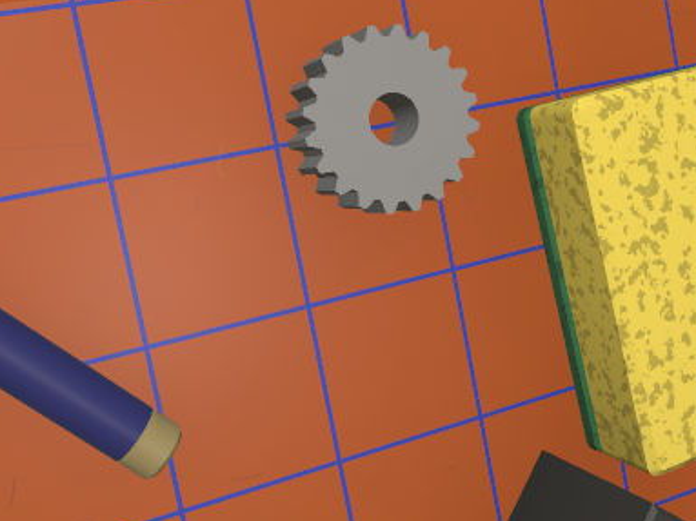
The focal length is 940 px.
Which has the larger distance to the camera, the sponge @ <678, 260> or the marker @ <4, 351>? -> the sponge
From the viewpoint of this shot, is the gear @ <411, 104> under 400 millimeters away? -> yep
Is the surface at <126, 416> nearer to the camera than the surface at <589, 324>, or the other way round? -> the surface at <126, 416>
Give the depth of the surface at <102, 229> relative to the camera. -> approx. 211 millimeters
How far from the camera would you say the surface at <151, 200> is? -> approx. 214 millimeters
